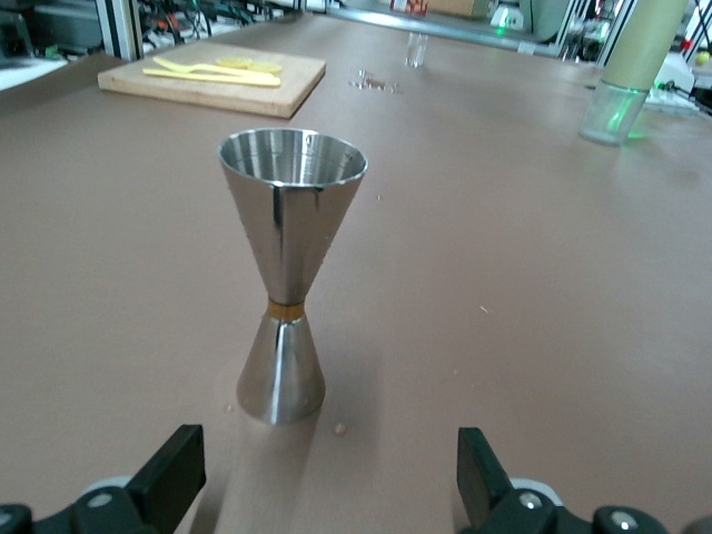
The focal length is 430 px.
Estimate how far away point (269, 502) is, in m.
0.161
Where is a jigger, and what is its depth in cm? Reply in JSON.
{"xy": [309, 203], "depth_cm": 12.6}
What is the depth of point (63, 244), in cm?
27.0
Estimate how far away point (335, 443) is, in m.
0.185
